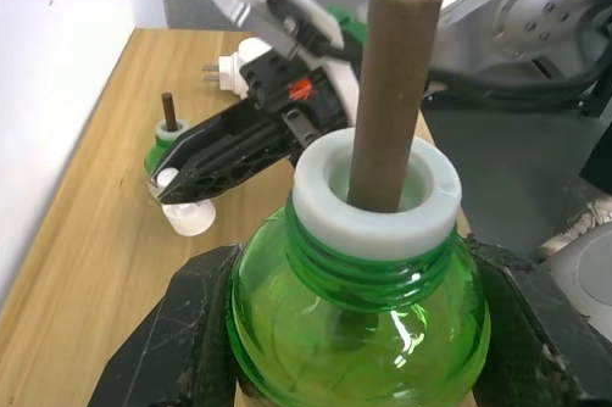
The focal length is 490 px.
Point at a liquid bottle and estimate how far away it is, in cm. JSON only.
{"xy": [357, 314], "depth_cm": 6.7}
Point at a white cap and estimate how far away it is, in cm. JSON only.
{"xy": [354, 232], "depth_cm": 6.0}
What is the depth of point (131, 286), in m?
0.27
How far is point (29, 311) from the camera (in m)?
0.26
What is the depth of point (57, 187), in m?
0.34
